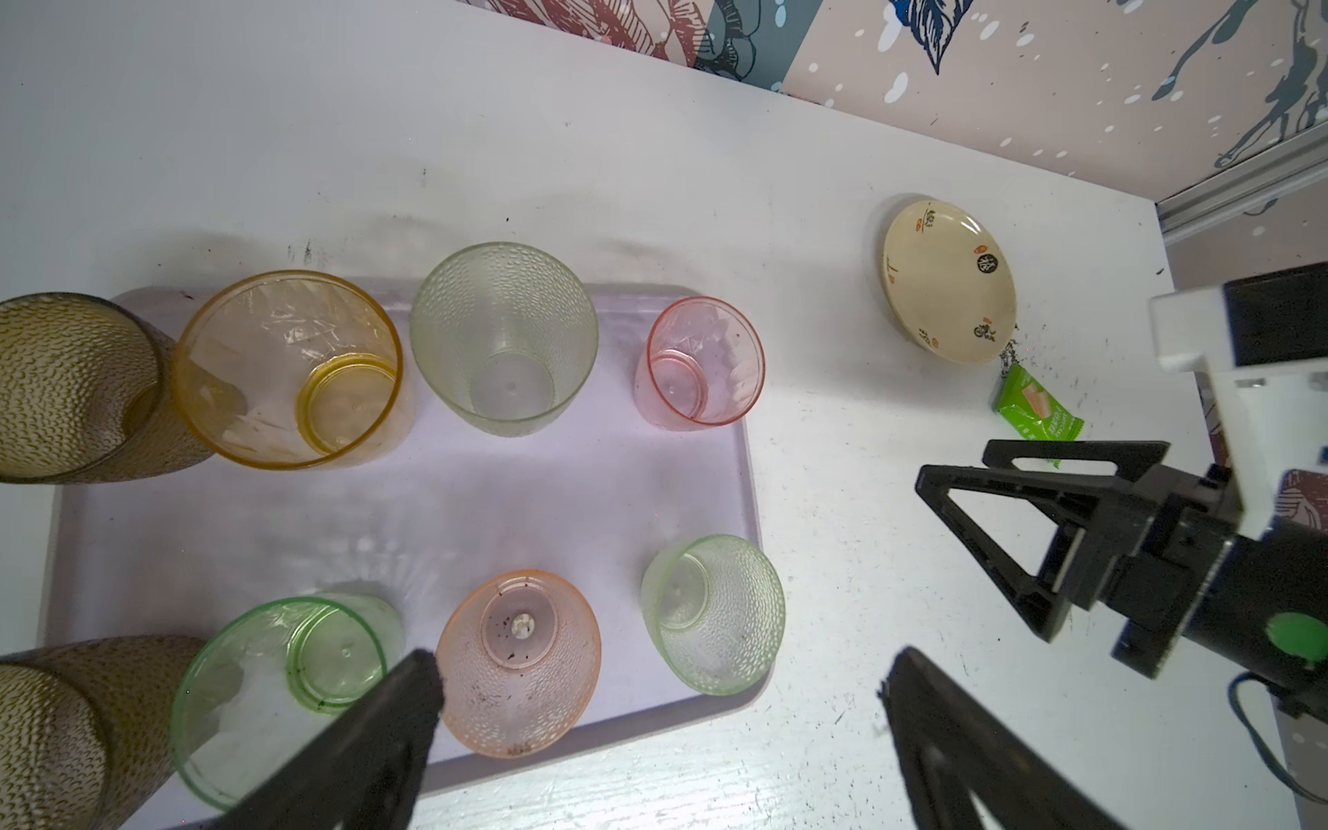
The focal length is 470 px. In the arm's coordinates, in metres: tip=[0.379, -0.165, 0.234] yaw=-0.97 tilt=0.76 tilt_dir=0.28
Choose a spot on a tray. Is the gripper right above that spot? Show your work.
Tray: pixel (177, 548)
Spot straight below the gripper: (555, 577)
Error right in the image ≈ -0.198 m
Error up in the image ≈ 0.018 m
Image right, in the arm's axes = (cos(yaw), sin(yaw)) = (cos(-0.97), sin(-0.97)) = (0.565, -0.825)
Image up, in the arm's axes = (-sin(yaw), cos(yaw)) = (0.825, 0.565)
Move = error right × image right + error up × image up = -0.198 × (0.565, -0.825) + 0.018 × (0.825, 0.565) = (-0.097, 0.174) m
Goal = tip + move = (0.379, -0.165) + (-0.097, 0.174) = (0.282, 0.009) m
Distance to move = √((-0.097)² + 0.174²) = 0.199 m
Lined up (within 0.02 m)? 0.199 ≥ 0.02, so no
